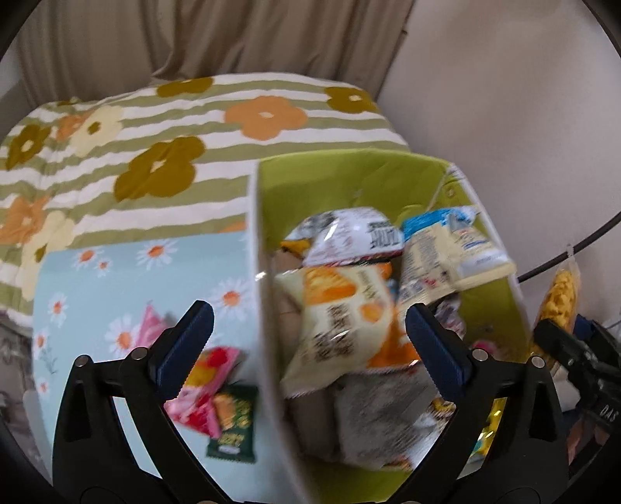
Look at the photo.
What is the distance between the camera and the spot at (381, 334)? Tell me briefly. In camera coordinates, the spot at (381, 334) has a depth of 13.7 centimeters.
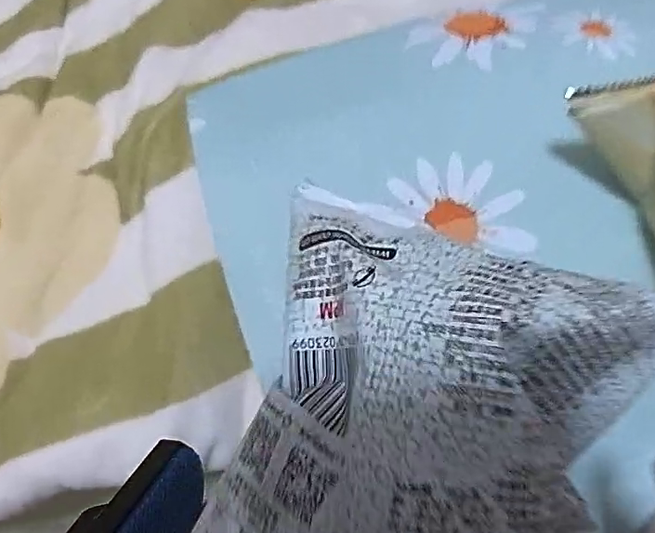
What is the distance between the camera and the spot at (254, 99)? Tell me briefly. In camera coordinates, the spot at (254, 99) has a depth of 22.6 centimeters.
